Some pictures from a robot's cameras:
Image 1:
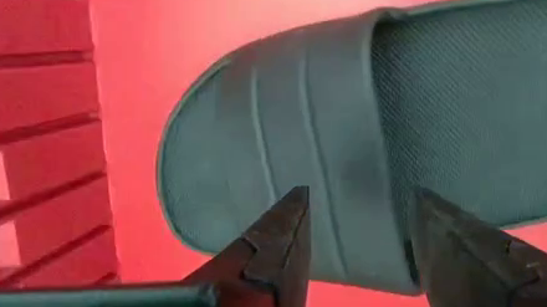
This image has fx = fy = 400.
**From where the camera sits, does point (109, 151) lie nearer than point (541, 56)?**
Nope.

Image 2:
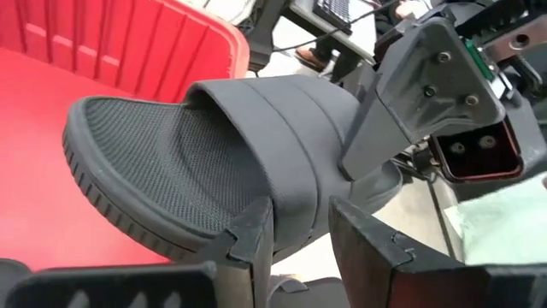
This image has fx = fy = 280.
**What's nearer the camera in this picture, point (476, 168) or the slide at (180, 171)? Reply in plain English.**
Looks like the slide at (180, 171).

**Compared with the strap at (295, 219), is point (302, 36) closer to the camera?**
Nope.

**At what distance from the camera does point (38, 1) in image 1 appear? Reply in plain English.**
Depth: 19.7 cm.

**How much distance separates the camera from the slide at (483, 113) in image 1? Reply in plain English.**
Estimated at 14.4 cm.

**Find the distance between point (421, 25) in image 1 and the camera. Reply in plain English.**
Maybe 13.9 cm.

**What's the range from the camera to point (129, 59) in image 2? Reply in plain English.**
Point (129, 59) in image 2 sits about 43.2 cm away.

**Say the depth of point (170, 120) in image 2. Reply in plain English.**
Its depth is about 13.6 cm.

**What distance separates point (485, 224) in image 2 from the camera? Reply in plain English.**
The camera is 216.5 cm from point (485, 224) in image 2.

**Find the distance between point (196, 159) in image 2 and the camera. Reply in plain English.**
It's roughly 13.0 cm from the lens.

